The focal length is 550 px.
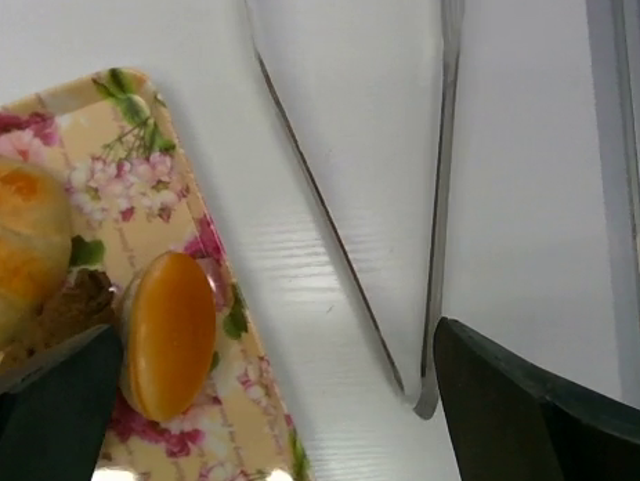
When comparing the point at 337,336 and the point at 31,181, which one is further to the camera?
the point at 337,336

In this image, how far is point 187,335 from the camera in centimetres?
26.1

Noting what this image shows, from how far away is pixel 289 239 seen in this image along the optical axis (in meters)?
0.318

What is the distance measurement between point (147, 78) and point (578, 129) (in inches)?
10.26

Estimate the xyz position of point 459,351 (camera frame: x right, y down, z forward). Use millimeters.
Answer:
(32, 26, 127)

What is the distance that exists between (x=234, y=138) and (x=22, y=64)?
0.417ft

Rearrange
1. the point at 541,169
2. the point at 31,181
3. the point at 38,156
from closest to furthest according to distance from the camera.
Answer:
the point at 31,181
the point at 38,156
the point at 541,169

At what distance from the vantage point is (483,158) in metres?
0.337

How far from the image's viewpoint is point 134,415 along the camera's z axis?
11.58 inches

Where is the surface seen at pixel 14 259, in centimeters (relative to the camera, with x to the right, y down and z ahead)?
(-14.8, 0.9, 25.6)

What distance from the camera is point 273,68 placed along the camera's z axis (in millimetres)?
325

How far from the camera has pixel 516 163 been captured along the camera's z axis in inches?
13.38

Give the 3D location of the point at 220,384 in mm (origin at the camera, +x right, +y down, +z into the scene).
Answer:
(-56, 81, 303)

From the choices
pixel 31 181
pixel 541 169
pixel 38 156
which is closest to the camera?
pixel 31 181

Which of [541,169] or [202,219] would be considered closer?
[202,219]

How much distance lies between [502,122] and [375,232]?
0.346ft

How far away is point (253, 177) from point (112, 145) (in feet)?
0.267

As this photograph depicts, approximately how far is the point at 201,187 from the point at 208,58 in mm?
76

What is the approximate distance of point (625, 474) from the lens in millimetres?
64

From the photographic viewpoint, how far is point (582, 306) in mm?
337

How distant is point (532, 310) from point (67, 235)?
0.270 meters

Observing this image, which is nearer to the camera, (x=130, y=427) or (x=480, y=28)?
(x=130, y=427)

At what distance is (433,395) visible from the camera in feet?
1.049
